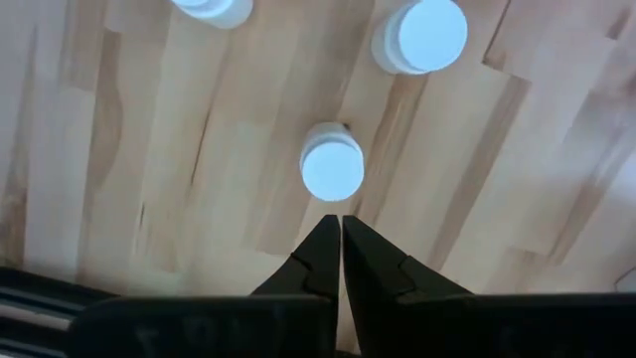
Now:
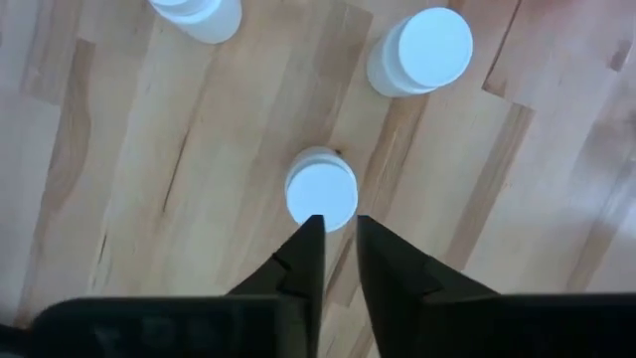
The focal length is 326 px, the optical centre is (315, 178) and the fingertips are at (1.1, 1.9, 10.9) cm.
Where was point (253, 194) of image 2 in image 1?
[272, 165]
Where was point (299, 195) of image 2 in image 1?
[312, 172]
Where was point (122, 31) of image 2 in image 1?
[144, 20]
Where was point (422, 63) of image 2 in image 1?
[421, 49]
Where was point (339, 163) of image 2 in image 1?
[347, 140]
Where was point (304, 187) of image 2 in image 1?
[317, 164]
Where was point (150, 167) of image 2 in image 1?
[178, 144]
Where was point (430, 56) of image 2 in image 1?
[428, 43]
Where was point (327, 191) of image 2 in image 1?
[337, 167]
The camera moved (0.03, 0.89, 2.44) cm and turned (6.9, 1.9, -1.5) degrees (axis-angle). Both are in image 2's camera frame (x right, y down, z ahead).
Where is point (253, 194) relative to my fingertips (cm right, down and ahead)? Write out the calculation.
Match in image 1: (272, 165)
Lens distortion: small
Without the rotation = (272, 165) rotated by (-6.9, -1.9, 1.5) degrees = (261, 203)
Shift in y = 203 − 194 = 9 px, too small to triangulate
Depth ≈ 22.8 cm
Right of the camera = (x − centre x) × depth ÷ focal length = (253 − 315) × 22.8 ÷ 326 = -4.3 cm
Down from the camera = (y − centre y) × depth ÷ focal length = (194 − 178) × 22.8 ÷ 326 = 1.1 cm
From the fingertips = (right, down, depth) − fingertips = (-4.3, 1.1, 22.8) − (1.1, 1.9, 10.9) = (-5.4, -0.8, 11.9) cm
Between the fingers? no
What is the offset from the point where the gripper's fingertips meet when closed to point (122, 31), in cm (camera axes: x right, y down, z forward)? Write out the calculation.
Match in image 1: (144, 20)
Lens distortion: small
Without the rotation = (144, 20) rotated by (-6.9, -1.9, 1.5) degrees = (143, 59)
Shift in y = 59 − 31 = 28 px
Pixels from centre = 59 − 178 = -119 px
Depth = (focal length × move down − pixels from centre × move ahead) ÷ shift = (326 × 0.89 − (-119) × 2.44) ÷ 28 = (290.14 − (-290.36)) ÷ 28 = 580.5 ÷ 28 = 20.7 cm
Right of the camera ≈ -12.4 cm
Down from the camera ≈ -9.5 cm
From the fingertips = (right, down, depth) − fingertips = (-12.4, -9.5, 20.7) − (1.1, 1.9, 10.9) = (-13.5, -11.4, 9.8) cm
Between the fingers? no
